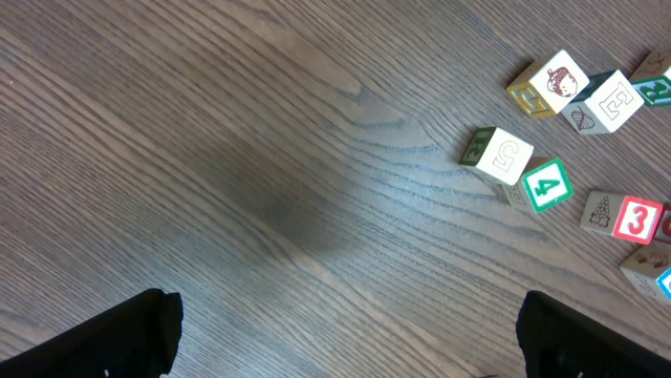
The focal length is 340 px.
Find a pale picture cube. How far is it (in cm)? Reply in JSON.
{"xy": [604, 105], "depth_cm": 22.5}
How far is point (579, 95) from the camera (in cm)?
23.7
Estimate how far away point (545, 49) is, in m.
0.25
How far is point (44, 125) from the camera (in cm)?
23.6
